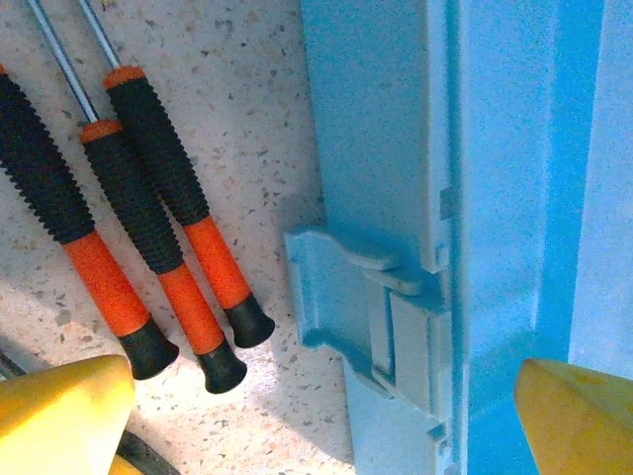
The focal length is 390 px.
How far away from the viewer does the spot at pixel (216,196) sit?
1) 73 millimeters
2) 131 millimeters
2) 131 millimeters

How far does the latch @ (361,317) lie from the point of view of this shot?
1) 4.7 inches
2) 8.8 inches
1) 4.7 inches

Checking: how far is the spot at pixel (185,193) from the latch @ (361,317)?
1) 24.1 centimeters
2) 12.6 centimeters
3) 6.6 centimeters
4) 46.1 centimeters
3) 6.6 centimeters

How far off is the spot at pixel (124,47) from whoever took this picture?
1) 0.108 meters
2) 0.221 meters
1) 0.108 meters

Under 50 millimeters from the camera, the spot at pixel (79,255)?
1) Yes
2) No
2) No

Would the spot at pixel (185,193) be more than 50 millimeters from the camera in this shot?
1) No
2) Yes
2) Yes

